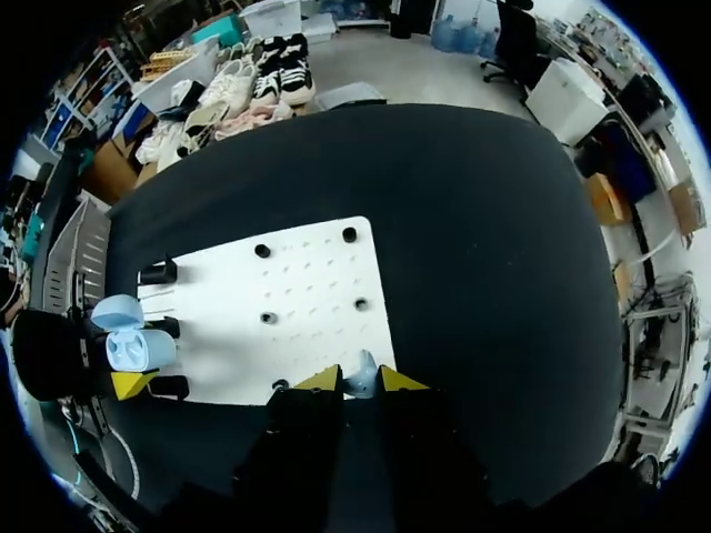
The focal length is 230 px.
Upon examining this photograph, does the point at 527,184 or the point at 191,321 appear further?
the point at 527,184

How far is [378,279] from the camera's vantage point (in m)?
0.20

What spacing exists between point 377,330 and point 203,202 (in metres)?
0.24

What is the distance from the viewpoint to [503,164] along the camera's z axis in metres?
0.23

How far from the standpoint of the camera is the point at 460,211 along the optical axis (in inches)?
8.69

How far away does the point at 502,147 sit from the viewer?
0.24 m

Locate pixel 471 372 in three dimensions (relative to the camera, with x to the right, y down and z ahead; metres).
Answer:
(0.105, 0.089, 0.192)

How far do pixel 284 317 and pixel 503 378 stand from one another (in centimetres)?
22.1

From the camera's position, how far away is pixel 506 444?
175 mm

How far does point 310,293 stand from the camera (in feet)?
0.65

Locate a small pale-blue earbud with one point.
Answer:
(361, 380)

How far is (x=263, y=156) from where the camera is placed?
0.773ft

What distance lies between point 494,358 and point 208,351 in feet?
0.93

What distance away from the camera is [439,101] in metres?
1.21

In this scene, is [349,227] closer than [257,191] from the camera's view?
Yes

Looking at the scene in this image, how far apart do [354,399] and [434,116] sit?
1.143 feet

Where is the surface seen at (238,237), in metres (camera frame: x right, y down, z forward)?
(-0.126, -0.043, 0.216)
